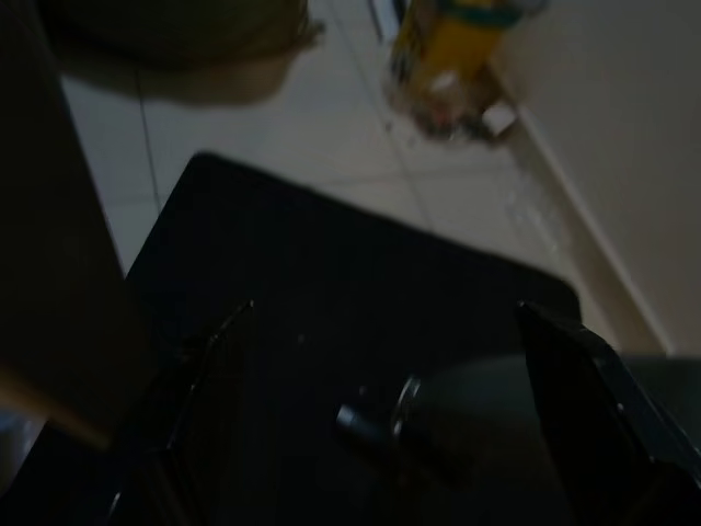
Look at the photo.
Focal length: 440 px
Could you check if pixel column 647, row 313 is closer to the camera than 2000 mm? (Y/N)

Y

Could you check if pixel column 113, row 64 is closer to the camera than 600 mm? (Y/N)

N

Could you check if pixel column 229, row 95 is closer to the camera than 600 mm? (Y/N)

N

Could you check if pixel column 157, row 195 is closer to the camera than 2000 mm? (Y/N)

Y

